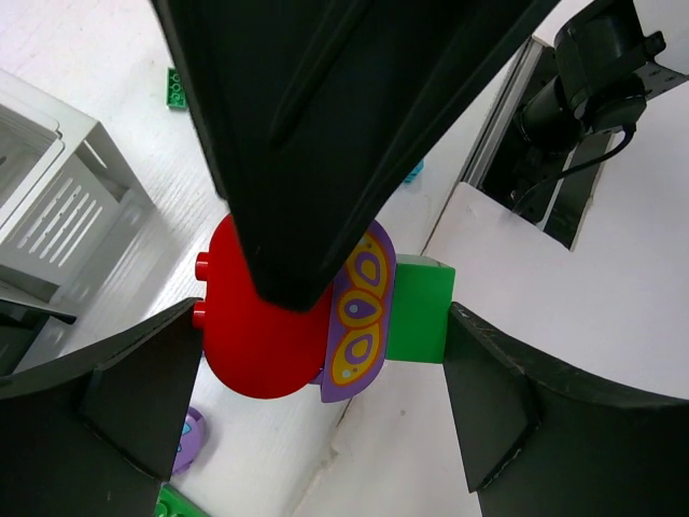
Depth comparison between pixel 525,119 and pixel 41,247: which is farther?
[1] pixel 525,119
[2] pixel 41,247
1
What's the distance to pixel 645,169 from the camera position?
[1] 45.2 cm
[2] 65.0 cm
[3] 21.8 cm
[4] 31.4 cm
1
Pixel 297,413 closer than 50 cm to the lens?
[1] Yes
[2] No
1
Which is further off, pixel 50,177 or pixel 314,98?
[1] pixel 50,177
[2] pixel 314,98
1
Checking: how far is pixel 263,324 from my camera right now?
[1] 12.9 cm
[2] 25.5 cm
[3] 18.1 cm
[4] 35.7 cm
1
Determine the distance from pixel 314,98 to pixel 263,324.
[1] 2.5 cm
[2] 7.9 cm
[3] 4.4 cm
2
